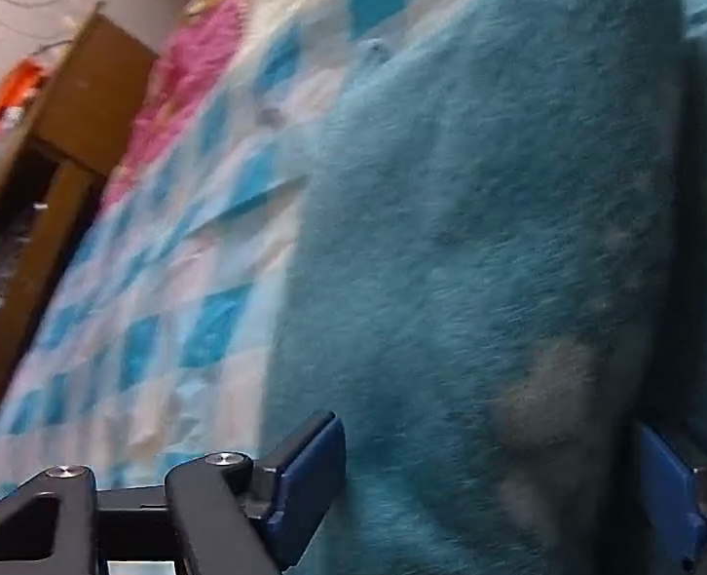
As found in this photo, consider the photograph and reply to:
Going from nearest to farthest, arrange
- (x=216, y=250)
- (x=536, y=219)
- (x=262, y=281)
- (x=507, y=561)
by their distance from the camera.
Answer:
(x=507, y=561)
(x=536, y=219)
(x=262, y=281)
(x=216, y=250)

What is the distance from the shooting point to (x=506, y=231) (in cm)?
13.7

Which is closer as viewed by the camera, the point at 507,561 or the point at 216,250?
the point at 507,561

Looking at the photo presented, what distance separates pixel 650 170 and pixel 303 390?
9.1cm

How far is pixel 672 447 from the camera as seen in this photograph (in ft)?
0.327

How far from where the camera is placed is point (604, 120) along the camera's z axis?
12.9 cm

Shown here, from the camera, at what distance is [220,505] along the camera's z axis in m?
0.086

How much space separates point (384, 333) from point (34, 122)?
4.832 feet

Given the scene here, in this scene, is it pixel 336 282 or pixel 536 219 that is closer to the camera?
pixel 536 219

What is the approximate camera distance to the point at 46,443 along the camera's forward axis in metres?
0.684

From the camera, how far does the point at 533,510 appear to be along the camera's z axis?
0.115 metres

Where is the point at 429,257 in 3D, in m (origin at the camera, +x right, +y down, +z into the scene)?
(0.016, -0.006, 0.151)

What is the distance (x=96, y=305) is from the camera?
2.358ft

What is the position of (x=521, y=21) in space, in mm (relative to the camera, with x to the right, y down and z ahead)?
(37, -60, 153)

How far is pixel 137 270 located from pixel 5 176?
0.901m

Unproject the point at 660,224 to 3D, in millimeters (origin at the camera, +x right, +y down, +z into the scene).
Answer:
(56, -11, 124)

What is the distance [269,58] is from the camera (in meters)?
0.567

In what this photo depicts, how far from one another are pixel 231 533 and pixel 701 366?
0.092m

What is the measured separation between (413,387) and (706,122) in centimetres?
8.3

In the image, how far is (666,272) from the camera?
12.5 cm

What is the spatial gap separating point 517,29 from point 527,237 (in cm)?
5.3

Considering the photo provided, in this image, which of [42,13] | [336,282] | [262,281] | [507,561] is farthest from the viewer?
[42,13]

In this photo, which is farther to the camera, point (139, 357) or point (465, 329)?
point (139, 357)
